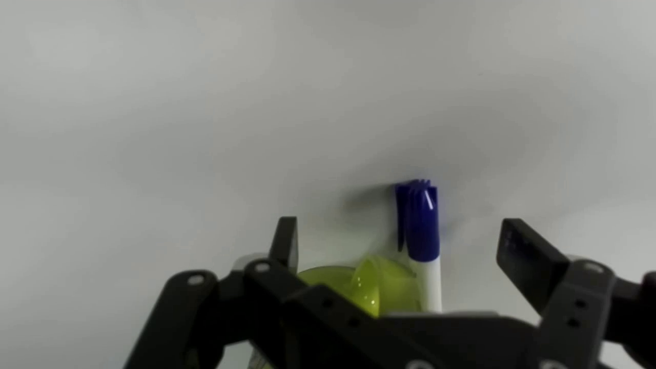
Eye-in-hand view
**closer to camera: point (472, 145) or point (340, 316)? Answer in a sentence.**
For point (472, 145) versus point (340, 316), closer to the camera is point (340, 316).

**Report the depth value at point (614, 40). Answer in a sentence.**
The camera's distance to point (614, 40) comes out to 15.1 cm.

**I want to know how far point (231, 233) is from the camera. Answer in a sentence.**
From the look of it, point (231, 233) is 20.3 cm from the camera.

